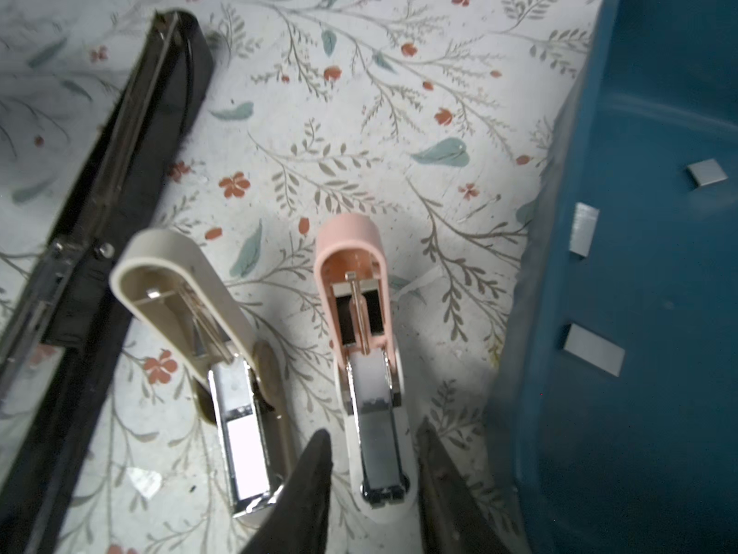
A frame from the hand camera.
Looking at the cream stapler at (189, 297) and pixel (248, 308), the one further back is pixel (248, 308).
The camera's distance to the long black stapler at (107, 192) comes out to 150 mm.
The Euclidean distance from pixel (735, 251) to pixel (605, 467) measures 123 mm.
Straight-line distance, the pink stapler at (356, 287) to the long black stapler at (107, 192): 134 mm.
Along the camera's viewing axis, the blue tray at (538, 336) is 84 mm out.
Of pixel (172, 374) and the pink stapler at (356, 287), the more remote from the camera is pixel (172, 374).
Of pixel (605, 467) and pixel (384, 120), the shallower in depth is pixel (605, 467).
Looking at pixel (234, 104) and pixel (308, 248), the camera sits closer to pixel (308, 248).
